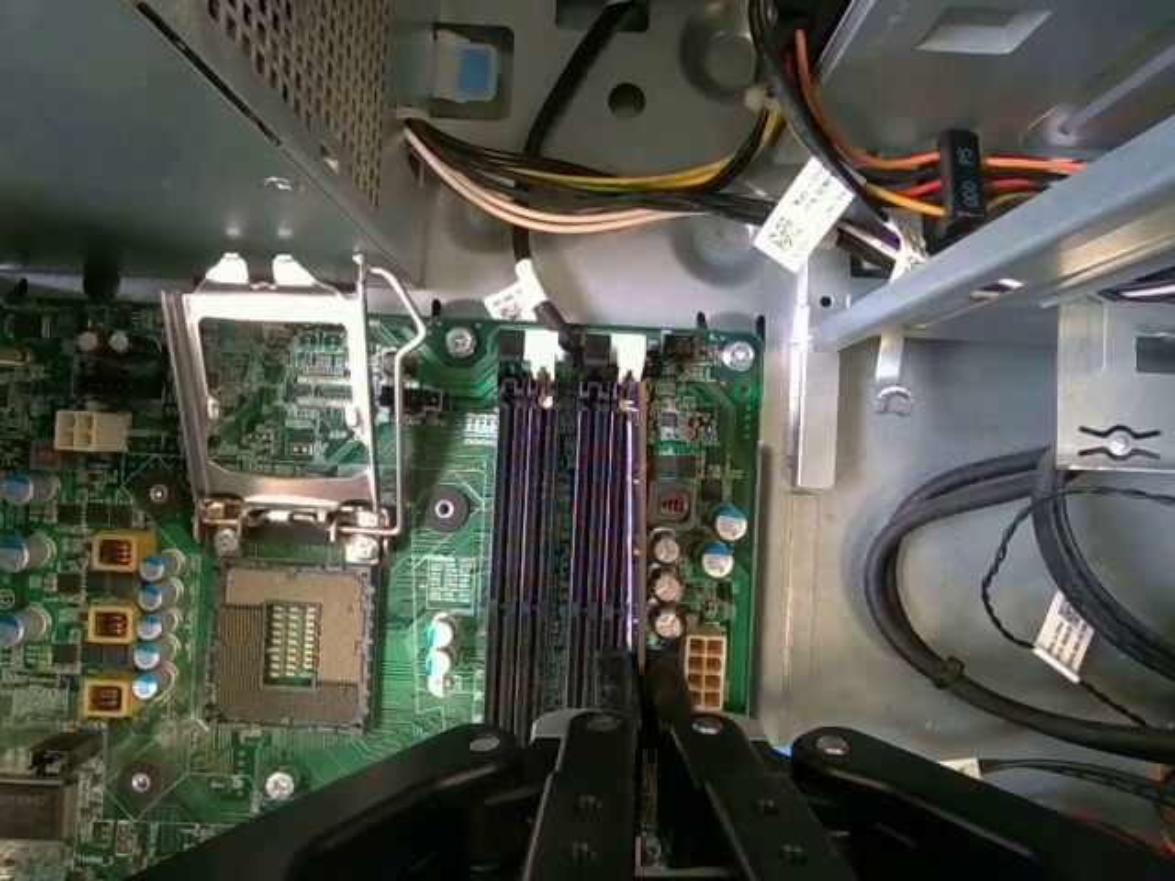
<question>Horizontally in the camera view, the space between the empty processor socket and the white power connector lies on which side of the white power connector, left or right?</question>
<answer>Left.</answer>
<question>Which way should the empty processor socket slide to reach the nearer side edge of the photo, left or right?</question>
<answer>Left.</answer>
